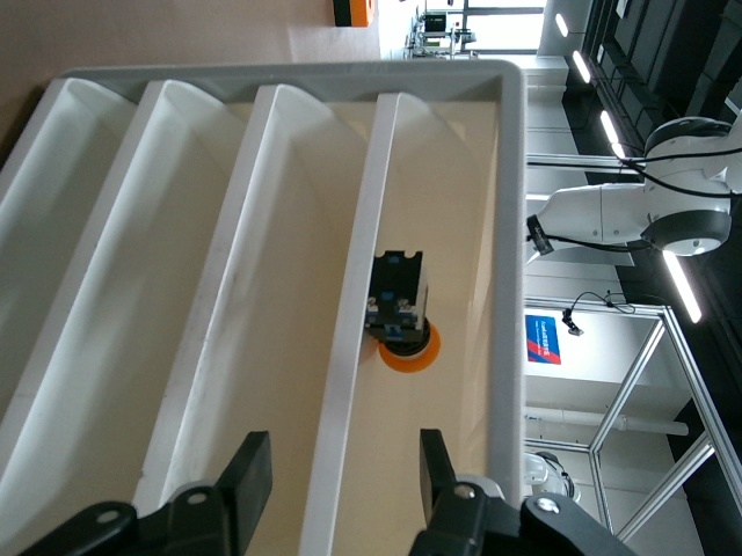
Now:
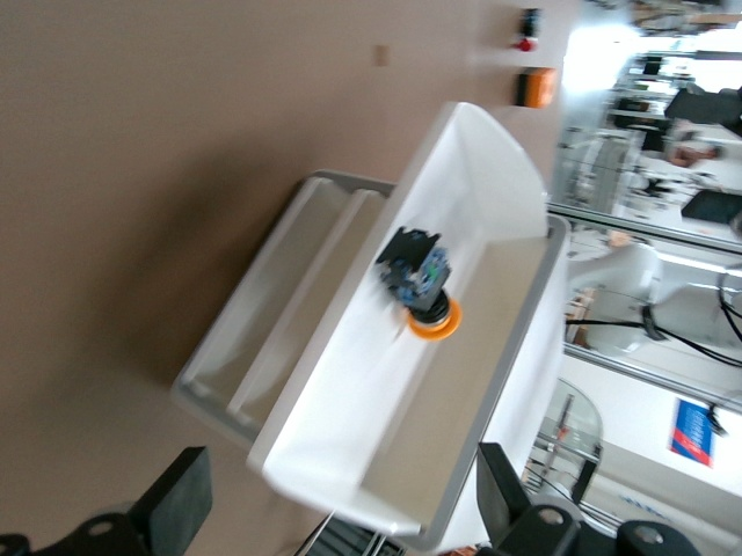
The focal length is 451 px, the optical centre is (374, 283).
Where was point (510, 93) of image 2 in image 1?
[330, 11]
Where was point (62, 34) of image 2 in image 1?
out of view
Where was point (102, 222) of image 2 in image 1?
out of view
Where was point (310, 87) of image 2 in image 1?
out of view
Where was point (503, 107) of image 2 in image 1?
[325, 28]
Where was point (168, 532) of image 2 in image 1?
on the gripper
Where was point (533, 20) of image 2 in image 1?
out of view
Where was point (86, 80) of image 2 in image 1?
out of view
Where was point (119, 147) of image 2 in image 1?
out of view
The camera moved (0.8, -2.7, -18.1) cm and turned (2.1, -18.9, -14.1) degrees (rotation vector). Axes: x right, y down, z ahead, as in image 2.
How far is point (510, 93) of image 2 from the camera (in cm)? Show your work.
Same point in image 1: (330, 11)
Lens distortion: small
Without the rotation = (330, 11) rotated by (-2.1, 18.9, 14.1) degrees = (547, 37)
Shift in y = 37 - 93 = -56 px
Pixels from centre = 37 - 283 = -246 px
Depth = (focal length · move down - pixels from centre · move ahead) / shift = (451 · (-2.7) - (-246) · (-18.1)) / (-56) = (-1217.7 - 4452.6) / (-56) = -5670.3 / (-56) = 101.3 cm
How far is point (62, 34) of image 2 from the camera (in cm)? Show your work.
Same point in image 1: out of view, so can't triangulate
Estimated depth ≈ 27.9 cm
